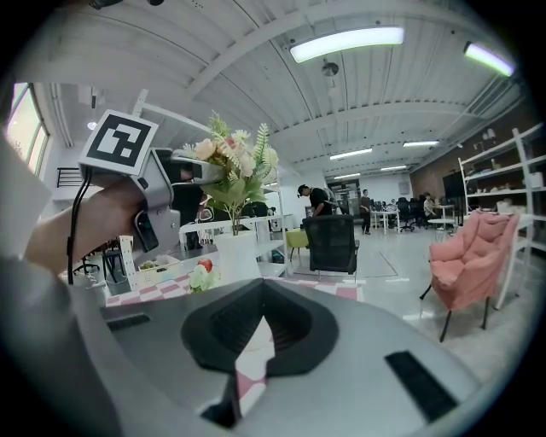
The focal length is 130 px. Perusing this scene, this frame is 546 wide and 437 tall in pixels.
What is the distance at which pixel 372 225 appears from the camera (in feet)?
15.060

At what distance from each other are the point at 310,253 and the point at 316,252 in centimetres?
6.1

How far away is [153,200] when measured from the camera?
104mm

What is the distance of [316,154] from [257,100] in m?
2.866

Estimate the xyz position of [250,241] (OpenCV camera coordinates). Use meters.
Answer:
(-0.028, 0.042, 0.218)

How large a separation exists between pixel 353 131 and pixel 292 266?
3.543m

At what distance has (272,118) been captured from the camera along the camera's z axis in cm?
213.5

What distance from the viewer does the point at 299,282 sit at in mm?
451

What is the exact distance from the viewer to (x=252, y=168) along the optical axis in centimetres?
22.0

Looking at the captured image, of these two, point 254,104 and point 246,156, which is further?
point 254,104

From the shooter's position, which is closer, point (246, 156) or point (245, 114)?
point (246, 156)

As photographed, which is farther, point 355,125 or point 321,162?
point 321,162

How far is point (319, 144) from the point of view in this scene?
3221 millimetres

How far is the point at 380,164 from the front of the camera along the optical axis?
405.9cm

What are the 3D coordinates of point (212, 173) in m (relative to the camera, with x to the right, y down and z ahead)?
(-0.080, -0.065, 0.177)

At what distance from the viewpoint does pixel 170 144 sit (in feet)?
3.305

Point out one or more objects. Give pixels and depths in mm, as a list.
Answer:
- white vase (237, 257): 205 mm

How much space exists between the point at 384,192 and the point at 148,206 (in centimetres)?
651.3
